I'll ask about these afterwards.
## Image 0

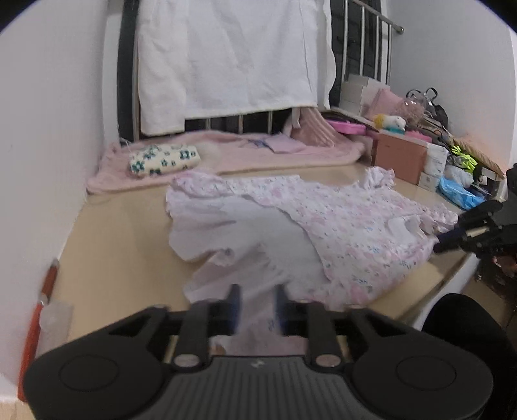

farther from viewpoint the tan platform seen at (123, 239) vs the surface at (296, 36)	the surface at (296, 36)
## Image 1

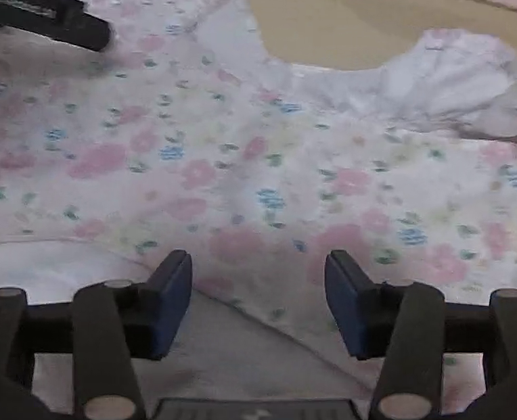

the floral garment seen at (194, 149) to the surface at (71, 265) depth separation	5 centimeters
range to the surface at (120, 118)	24 centimeters
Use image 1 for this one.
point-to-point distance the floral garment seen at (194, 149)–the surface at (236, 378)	11 centimeters
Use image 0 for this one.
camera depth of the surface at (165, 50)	53 centimeters
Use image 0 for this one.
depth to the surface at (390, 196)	47 centimeters
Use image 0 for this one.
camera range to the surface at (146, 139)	70 centimeters
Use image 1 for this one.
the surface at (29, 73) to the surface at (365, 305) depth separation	16 centimeters
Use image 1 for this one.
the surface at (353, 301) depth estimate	11 centimeters
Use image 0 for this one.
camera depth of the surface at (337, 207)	40 centimeters
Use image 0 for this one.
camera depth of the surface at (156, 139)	70 centimeters
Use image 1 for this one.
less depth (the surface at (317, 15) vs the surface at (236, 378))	the surface at (236, 378)
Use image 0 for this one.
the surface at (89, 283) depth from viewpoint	22 centimeters
